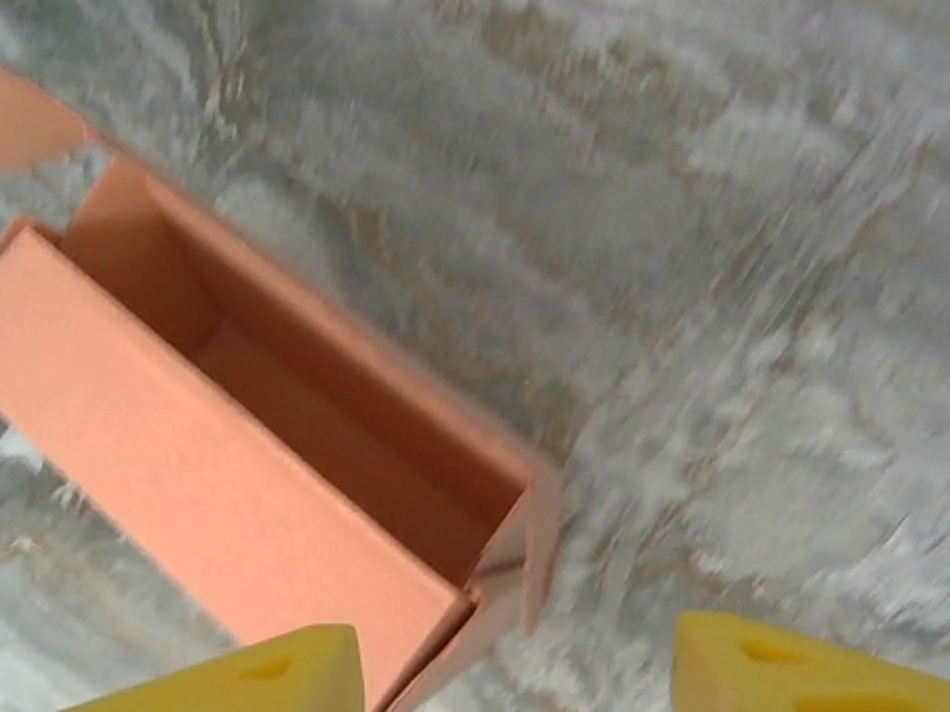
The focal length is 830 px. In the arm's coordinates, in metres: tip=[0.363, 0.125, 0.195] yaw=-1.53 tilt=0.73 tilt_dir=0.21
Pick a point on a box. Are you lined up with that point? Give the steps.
Box: pixel (190, 449)
Where the gripper would land if it went straight down: (596, 603)
Error right in the image ≈ -0.085 m
Error up in the image ≈ 0.037 m
Image right, in the arm's axes = (cos(yaw), sin(yaw)) = (cos(-1.53), sin(-1.53)) = (0.041, -0.999)
Image up, in the arm's axes = (-sin(yaw), cos(yaw)) = (0.999, 0.041)
Move = error right * image right + error up * image up = -0.085 * (0.041, -0.999) + 0.037 * (0.999, 0.041) = (0.033, 0.086) m
New position = tip + move = (0.363, 0.125) + (0.033, 0.086) = (0.396, 0.211) m
Distance to move = sqrt(0.033^2 + 0.086^2) = 0.092 m
Lined up (within 0.02 m)? 0.092 >= 0.02, so no
